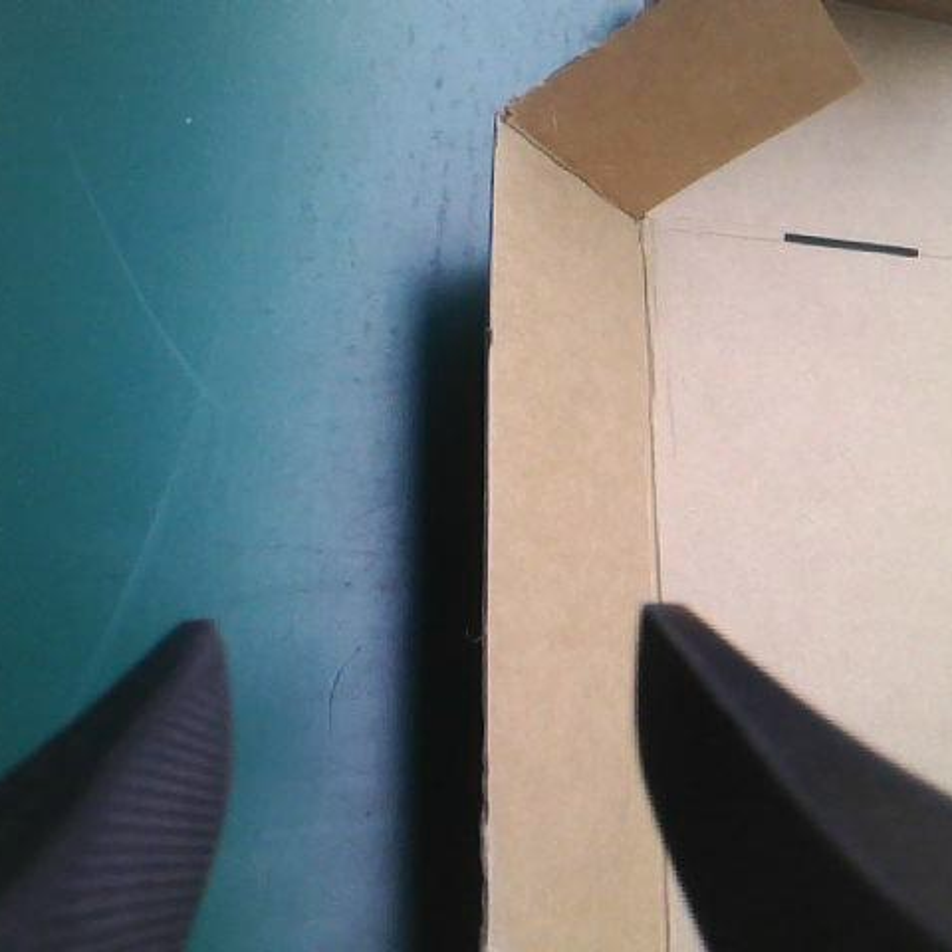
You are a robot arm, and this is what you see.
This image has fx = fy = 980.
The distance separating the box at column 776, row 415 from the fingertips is 28 centimetres.
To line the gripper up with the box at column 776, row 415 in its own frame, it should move 13 centimetres to the right and 5 centimetres down.
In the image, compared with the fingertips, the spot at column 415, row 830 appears lower.
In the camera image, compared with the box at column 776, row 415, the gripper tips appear lower.
